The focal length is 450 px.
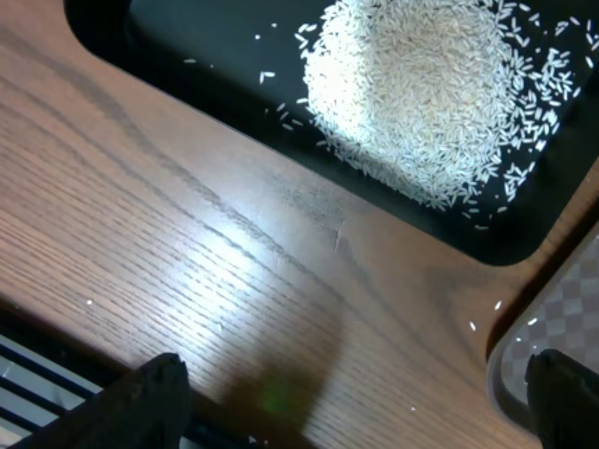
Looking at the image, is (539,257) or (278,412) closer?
(539,257)

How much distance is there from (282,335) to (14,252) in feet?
0.580

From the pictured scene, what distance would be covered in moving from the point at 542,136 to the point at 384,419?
218 mm

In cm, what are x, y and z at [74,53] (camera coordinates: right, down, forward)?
(-12.7, -9.8, 27.1)

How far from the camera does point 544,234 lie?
23.1 centimetres

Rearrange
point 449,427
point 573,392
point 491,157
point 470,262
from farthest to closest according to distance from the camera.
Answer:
1. point 449,427
2. point 470,262
3. point 491,157
4. point 573,392

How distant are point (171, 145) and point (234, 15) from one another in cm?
8.3

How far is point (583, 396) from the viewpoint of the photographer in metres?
0.067

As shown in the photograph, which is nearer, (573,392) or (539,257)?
(573,392)

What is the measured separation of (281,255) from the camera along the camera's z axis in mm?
292

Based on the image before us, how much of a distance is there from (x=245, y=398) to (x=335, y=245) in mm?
127

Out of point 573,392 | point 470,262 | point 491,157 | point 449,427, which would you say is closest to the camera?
point 573,392

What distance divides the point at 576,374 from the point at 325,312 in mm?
232

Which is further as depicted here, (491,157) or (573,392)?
(491,157)

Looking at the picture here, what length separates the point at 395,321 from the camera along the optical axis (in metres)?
0.297

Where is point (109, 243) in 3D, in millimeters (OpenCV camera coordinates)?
(-118, 12, 299)

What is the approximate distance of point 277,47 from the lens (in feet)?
0.842

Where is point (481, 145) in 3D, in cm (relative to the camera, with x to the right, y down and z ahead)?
(10.9, -4.8, 25.9)

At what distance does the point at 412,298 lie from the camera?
292mm

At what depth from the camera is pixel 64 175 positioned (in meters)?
0.290

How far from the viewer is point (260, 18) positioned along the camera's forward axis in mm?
254

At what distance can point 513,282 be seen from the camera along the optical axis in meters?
0.283
